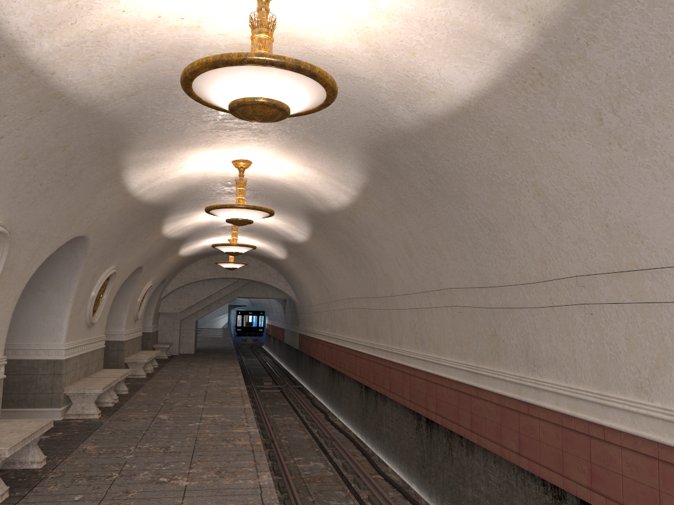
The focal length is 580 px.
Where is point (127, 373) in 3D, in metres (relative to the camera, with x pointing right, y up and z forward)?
(-4.40, -2.55, 12.25)

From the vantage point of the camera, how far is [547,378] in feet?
18.1

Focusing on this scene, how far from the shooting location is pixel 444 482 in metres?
8.21

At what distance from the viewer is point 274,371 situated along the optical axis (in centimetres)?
2663

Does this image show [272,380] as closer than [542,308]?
No

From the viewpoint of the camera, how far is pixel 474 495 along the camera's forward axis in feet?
23.8

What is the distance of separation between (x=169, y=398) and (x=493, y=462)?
7.40 metres

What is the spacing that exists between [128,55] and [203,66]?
5.01 ft

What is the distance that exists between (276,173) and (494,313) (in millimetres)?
4221

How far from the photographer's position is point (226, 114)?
21.3 feet

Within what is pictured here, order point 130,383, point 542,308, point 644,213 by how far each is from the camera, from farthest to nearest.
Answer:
point 130,383
point 542,308
point 644,213

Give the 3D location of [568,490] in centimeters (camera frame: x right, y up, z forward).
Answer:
(204, -210, 515)

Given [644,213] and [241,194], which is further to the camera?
[241,194]

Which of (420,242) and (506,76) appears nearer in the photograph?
(506,76)

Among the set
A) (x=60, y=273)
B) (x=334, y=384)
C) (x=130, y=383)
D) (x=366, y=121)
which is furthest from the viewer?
(x=334, y=384)

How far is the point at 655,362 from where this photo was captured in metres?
4.13

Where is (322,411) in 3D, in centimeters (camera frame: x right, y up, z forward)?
(-42, -452, 1653)

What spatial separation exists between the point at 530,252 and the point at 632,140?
6.23 feet

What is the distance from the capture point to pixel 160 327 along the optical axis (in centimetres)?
2346

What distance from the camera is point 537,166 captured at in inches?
182

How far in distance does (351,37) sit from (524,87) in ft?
4.49

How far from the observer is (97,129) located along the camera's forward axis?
18.6 ft

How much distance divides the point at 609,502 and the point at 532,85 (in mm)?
3277
